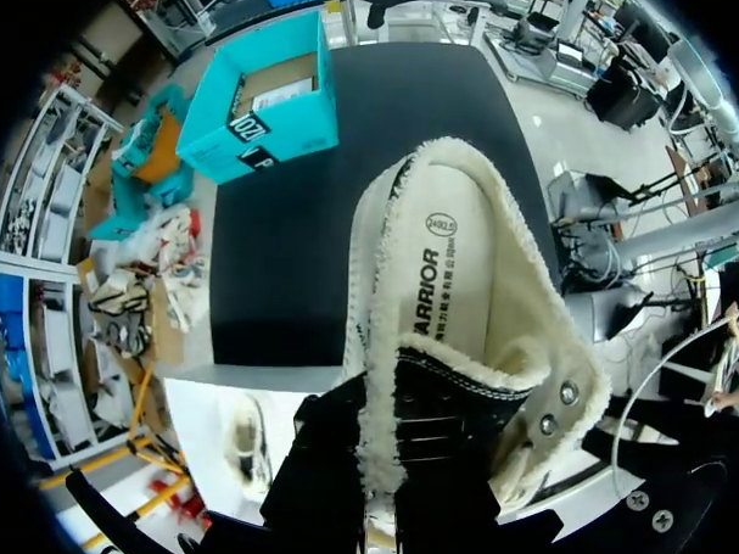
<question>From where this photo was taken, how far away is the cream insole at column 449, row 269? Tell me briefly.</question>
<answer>The depth of the cream insole at column 449, row 269 is 5.2 in.</answer>
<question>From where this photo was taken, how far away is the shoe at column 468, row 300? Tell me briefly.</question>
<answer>The depth of the shoe at column 468, row 300 is 5.2 in.</answer>
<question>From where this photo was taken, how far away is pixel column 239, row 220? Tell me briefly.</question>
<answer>The depth of pixel column 239, row 220 is 18.4 in.</answer>
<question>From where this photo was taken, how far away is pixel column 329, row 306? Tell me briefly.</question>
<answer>The depth of pixel column 329, row 306 is 16.9 in.</answer>
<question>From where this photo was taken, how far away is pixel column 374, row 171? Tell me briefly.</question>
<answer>The depth of pixel column 374, row 171 is 17.7 in.</answer>
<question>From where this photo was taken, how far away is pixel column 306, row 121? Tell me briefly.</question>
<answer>The depth of pixel column 306, row 121 is 14.4 in.</answer>
